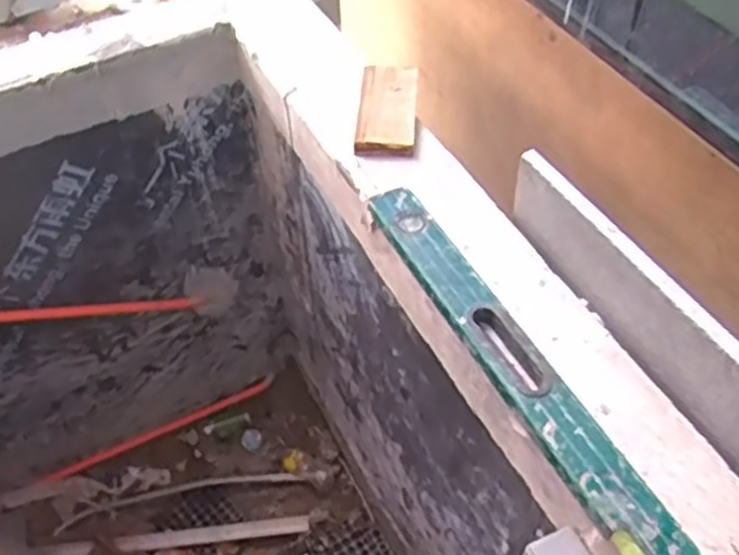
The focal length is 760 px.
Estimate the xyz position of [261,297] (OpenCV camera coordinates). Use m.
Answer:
(-0.272, 0.051, 1.898)

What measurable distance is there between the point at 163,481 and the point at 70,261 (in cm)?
75.8

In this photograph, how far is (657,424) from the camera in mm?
788

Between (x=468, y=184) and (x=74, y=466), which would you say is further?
(x=74, y=466)

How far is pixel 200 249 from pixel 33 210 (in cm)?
38.4

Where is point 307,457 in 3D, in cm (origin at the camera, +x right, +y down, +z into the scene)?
(-16.3, 47.0, 197.6)

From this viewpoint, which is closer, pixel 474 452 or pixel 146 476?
pixel 474 452

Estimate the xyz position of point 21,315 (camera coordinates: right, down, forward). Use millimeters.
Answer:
(-724, 79, 1544)

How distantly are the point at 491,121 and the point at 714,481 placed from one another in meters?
0.818

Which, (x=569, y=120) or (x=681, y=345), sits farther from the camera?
(x=569, y=120)

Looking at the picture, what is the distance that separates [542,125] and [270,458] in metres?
1.228

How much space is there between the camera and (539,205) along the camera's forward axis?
0.923 m

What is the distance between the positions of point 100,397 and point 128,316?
305mm

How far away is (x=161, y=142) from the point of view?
1.411 meters

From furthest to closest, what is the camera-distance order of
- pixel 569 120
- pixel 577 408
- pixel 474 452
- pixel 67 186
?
pixel 67 186 → pixel 569 120 → pixel 474 452 → pixel 577 408

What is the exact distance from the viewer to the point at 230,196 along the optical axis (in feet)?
5.274

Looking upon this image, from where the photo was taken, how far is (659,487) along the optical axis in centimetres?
73.8

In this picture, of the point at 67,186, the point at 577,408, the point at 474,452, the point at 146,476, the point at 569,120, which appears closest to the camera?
the point at 577,408

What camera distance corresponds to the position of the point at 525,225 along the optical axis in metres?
0.969

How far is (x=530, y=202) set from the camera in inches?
36.92

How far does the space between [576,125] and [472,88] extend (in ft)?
1.035

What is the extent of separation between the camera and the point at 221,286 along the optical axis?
70.17 inches

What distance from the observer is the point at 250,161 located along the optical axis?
1567 mm
